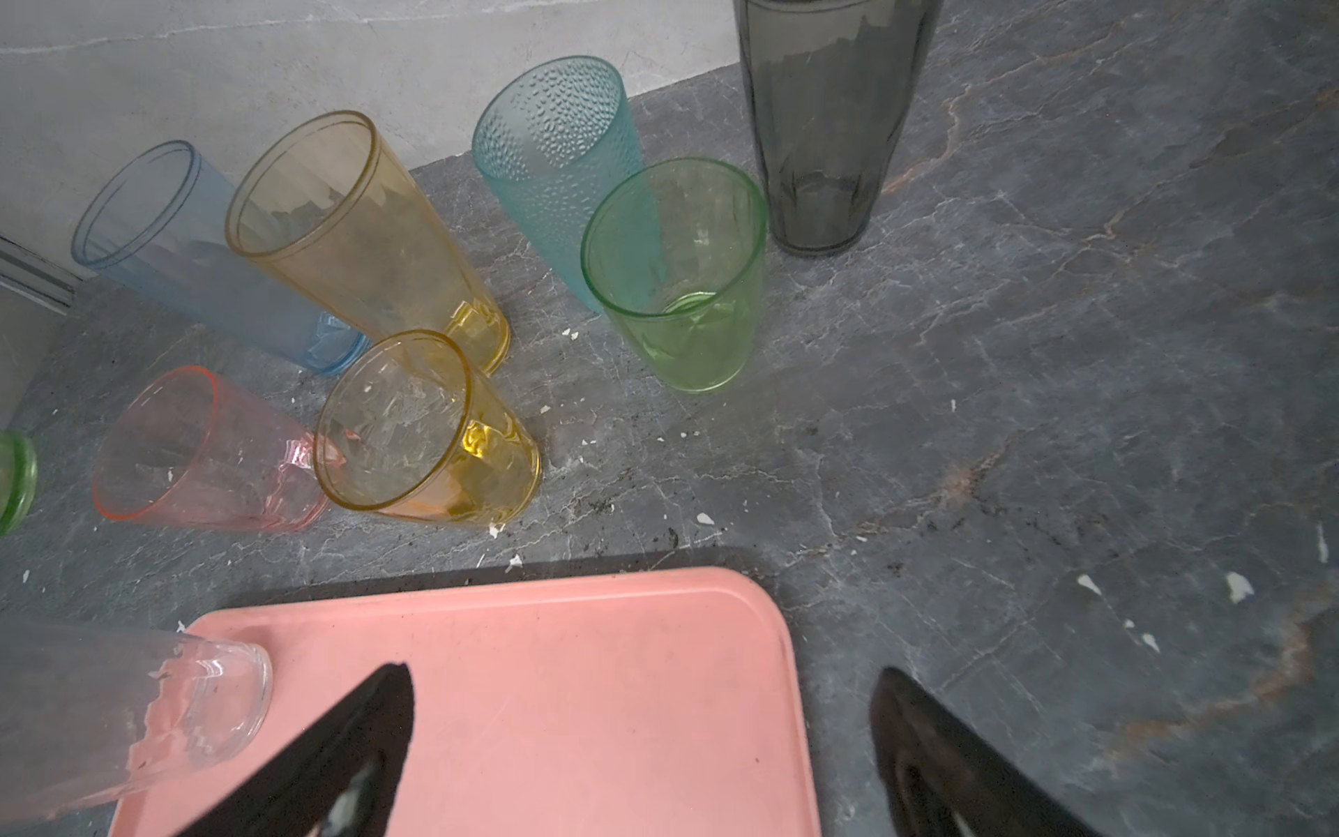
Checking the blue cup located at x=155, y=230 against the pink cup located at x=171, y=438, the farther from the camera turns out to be the pink cup.
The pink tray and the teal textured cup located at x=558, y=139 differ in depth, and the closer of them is the pink tray.
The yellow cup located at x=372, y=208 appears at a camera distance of 0.212 m.
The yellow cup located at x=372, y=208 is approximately 0.072 m in width.
